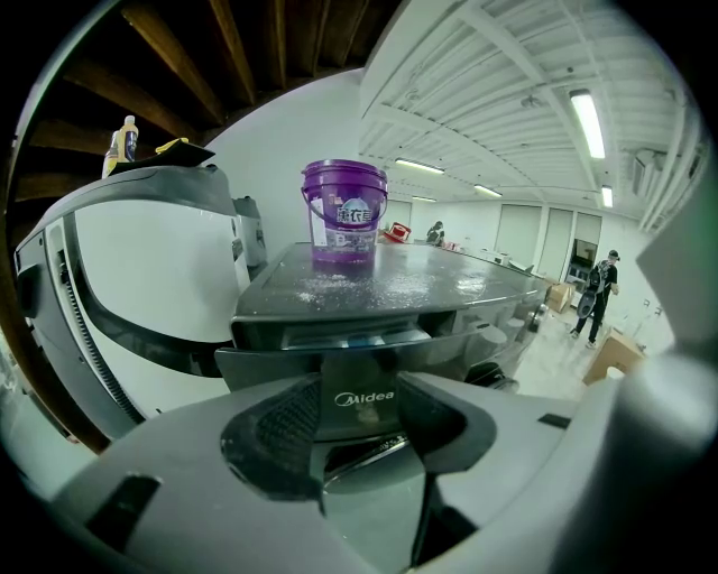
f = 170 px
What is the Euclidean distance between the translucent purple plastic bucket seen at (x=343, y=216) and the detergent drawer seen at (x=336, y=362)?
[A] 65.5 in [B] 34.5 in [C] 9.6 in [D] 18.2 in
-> [C] 9.6 in
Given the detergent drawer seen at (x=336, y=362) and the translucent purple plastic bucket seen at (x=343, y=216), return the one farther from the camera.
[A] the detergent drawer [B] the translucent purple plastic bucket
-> [B] the translucent purple plastic bucket
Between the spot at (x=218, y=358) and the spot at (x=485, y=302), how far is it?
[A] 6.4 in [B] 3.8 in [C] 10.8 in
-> [C] 10.8 in
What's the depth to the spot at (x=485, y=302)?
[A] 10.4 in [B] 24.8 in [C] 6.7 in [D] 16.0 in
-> [C] 6.7 in
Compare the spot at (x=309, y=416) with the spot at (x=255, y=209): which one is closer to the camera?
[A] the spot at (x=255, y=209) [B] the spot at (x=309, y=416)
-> [B] the spot at (x=309, y=416)
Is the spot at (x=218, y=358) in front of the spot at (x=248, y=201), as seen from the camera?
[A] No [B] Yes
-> [B] Yes
